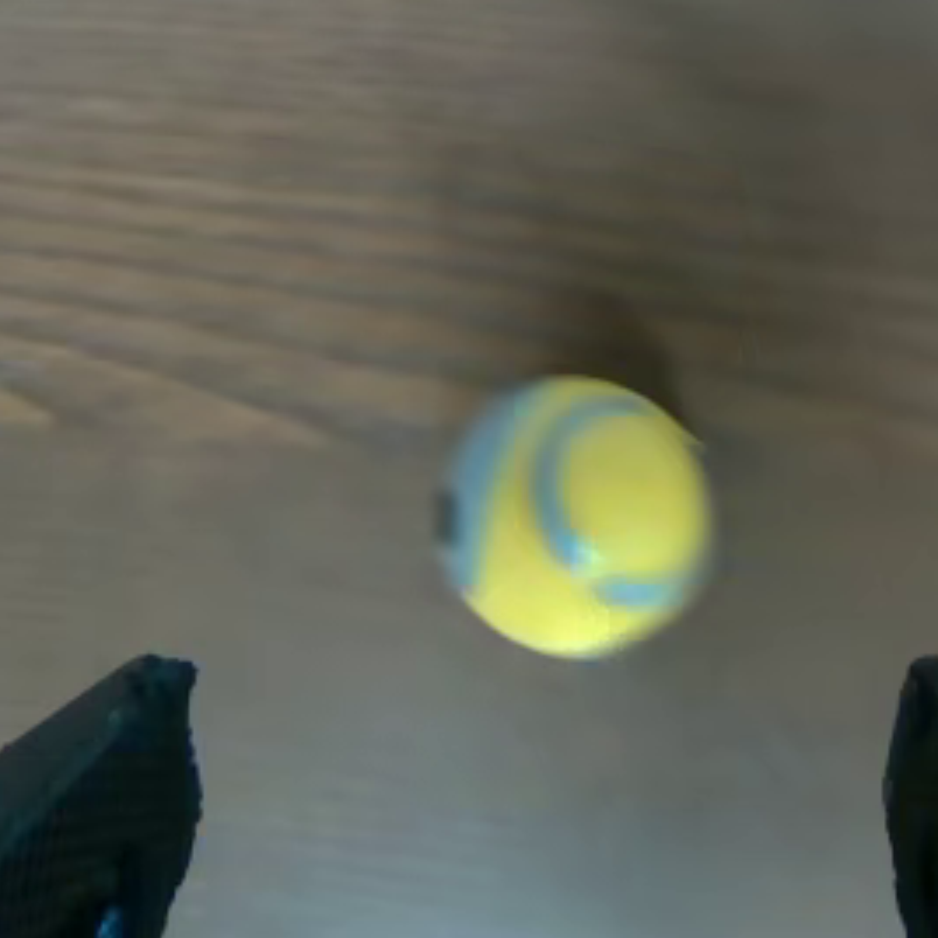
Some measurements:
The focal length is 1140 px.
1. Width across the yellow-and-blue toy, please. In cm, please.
About 5.5 cm.
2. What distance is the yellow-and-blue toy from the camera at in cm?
About 22.0 cm.
